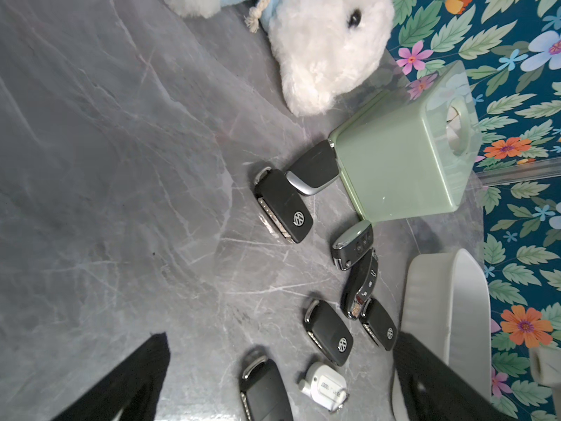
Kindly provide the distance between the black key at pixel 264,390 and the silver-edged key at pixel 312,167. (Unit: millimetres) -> 180 mm
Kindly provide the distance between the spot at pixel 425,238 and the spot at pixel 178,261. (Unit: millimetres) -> 401 mm
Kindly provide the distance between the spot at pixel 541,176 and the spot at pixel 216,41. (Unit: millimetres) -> 846 mm
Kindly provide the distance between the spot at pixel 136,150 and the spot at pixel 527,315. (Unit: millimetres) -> 854 mm
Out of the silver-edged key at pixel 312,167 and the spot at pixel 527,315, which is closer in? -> the silver-edged key at pixel 312,167
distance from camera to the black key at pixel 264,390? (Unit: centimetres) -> 17.6 cm
